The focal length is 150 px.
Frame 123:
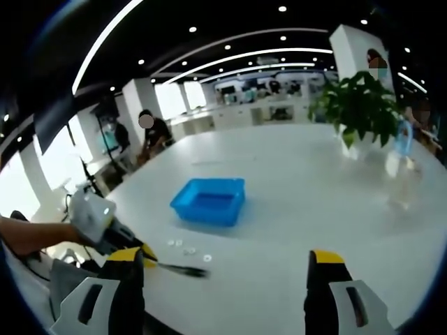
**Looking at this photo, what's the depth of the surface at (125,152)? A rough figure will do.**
6 ft

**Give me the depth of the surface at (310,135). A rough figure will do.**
2 ft

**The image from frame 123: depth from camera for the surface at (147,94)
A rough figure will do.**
10 ft

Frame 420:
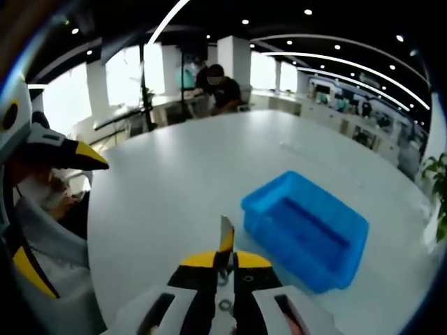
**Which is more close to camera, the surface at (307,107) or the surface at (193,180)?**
the surface at (193,180)

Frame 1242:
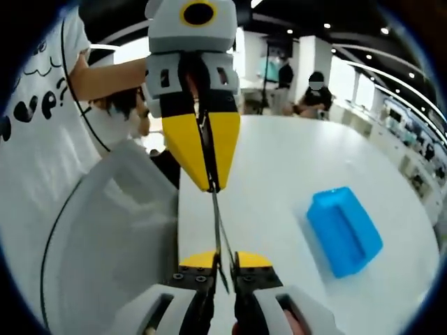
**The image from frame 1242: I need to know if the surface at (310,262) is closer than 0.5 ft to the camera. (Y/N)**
N

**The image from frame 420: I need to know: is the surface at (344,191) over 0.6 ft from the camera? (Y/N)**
Y

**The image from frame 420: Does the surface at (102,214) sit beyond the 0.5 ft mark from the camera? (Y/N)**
Y

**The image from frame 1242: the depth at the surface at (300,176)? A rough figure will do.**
1 ft

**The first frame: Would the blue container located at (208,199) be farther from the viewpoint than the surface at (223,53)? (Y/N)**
N

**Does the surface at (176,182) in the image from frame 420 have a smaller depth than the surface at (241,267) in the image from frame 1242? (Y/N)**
N

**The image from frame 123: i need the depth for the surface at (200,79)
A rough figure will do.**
15 ft

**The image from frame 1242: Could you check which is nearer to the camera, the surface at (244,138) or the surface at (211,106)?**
the surface at (211,106)

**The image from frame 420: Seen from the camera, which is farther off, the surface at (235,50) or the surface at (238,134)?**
the surface at (235,50)

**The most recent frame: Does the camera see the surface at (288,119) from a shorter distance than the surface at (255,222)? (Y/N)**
N

